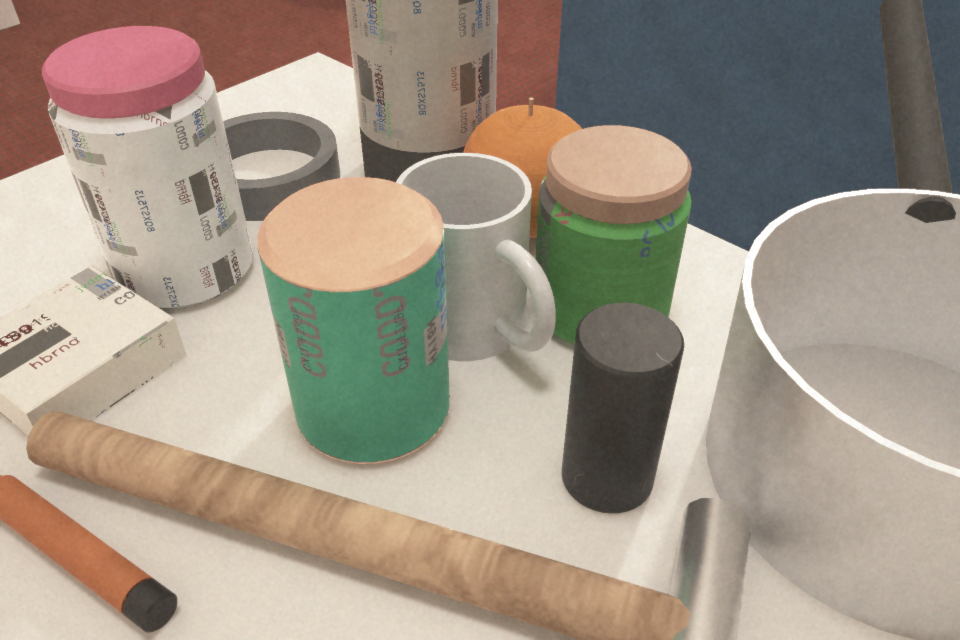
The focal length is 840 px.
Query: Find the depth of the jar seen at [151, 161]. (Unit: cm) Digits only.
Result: 39.6
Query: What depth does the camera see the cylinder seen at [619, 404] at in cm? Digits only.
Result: 31.4
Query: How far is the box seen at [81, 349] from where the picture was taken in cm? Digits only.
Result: 39.8
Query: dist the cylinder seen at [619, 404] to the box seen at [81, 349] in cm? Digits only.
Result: 25.6
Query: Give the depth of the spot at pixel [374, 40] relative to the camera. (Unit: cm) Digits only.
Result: 46.8
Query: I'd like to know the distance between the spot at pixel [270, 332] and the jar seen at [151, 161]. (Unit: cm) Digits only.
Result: 10.5
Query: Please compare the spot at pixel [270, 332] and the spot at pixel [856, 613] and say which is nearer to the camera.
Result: spot at pixel [856, 613]
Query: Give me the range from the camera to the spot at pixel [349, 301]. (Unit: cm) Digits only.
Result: 31.2
